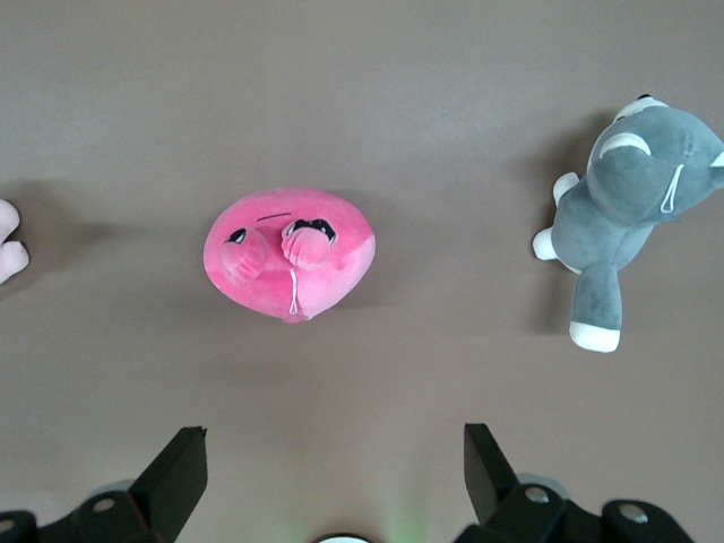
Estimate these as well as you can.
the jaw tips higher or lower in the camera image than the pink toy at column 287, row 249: Lower
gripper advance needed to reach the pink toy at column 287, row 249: 233mm
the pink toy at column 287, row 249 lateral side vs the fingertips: Left
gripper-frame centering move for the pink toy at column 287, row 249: 55mm to the left, 54mm up
